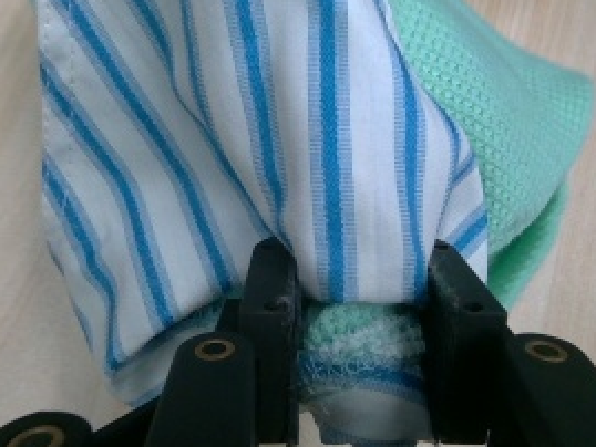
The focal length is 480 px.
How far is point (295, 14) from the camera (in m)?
0.080
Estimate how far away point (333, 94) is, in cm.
8.0
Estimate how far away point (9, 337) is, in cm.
13.4
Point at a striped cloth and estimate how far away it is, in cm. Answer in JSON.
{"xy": [247, 127], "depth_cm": 8.4}
